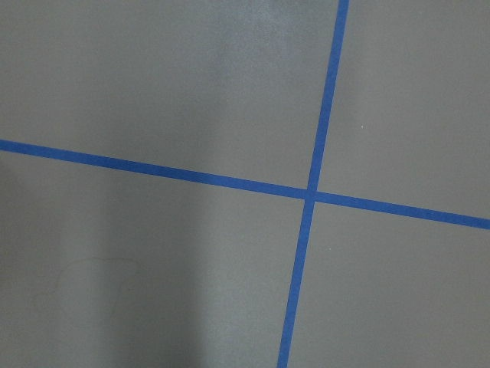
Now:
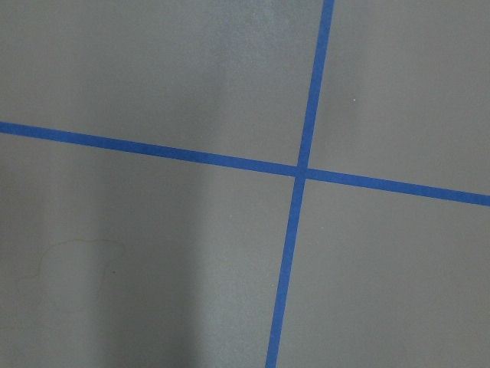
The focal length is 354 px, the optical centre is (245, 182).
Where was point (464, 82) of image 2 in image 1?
[468, 111]
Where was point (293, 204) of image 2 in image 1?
[303, 226]
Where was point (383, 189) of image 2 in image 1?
[390, 213]
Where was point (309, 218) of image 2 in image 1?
[318, 240]
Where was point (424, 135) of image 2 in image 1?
[430, 161]
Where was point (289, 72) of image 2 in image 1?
[301, 99]
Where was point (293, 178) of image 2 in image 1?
[303, 200]
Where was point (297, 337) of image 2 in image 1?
[305, 354]
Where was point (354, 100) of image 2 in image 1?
[362, 127]
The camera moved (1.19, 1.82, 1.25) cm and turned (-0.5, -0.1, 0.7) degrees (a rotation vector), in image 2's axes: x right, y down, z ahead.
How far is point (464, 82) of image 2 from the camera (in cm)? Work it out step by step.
In image 1: (468, 111)
Lens distortion: small
With the camera's turn undone = (468, 111) rotated by (0.5, 0.1, -0.7) degrees = (468, 105)
Parallax in y = 105 - 82 = 23 px
Pixels from centre = 105 - 182 = -77 px
Depth = (focal length · move down - pixels from centre · move ahead) / parallax = (354 · 1.82 - (-77) · 1.25) / 23 = (644.28 - (-96.25)) / 23 = 740.53 / 23 = 32.2 cm
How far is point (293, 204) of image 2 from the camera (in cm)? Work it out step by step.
In image 1: (303, 226)
Lens distortion: small
With the camera's turn undone = (303, 226) rotated by (0.5, 0.1, -0.7) degrees = (304, 222)
Parallax in y = 222 - 204 = 18 px
Pixels from centre = 222 - 182 = 40 px
Depth = (focal length · move down - pixels from centre · move ahead) / parallax = (354 · 1.82 - 40 · 1.25) / 18 = (644.28 - 50) / 18 = 594.28 / 18 = 33.0 cm
